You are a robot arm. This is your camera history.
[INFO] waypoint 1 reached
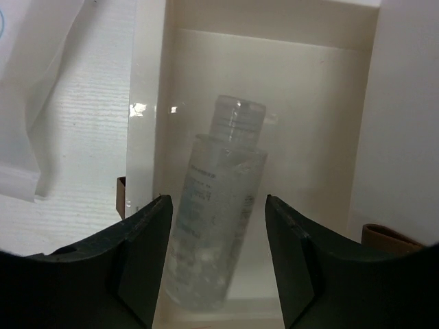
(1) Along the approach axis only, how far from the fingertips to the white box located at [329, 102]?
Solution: Around 0.095 m
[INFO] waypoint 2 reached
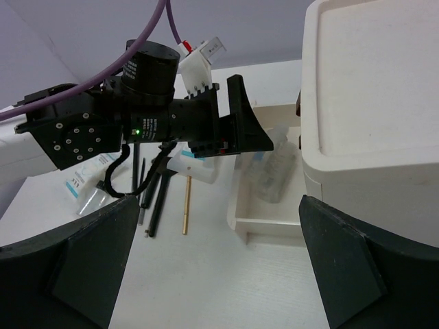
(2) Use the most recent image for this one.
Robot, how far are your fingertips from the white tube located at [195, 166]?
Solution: Around 0.417 m
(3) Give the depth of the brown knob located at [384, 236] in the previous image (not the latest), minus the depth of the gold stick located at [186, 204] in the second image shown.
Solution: -0.429 m
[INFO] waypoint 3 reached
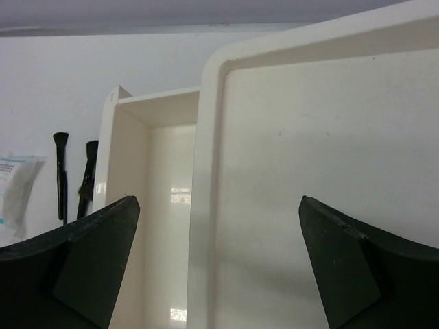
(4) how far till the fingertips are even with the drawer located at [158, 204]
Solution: Around 0.072 m
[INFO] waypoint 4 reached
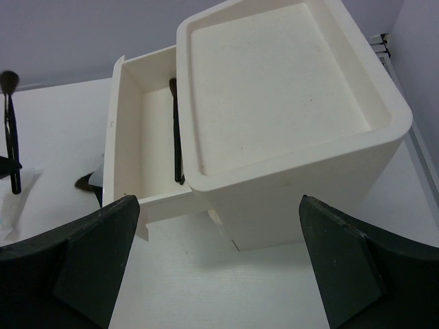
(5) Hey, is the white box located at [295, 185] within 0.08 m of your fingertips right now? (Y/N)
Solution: N
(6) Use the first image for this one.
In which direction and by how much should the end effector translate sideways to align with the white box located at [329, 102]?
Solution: Right: 0.089 m
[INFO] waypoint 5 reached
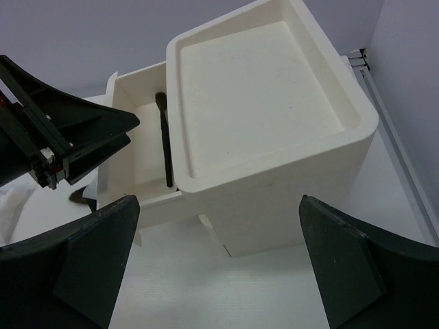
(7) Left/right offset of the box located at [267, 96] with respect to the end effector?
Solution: Right: 0.057 m
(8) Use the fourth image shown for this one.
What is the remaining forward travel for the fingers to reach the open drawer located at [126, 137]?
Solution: Around 0.175 m
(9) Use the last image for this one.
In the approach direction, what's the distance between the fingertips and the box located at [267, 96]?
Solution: Around 0.181 m
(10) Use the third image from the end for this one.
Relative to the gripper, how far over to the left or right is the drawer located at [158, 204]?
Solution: Left: 0.063 m
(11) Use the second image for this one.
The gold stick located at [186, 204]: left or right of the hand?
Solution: Left
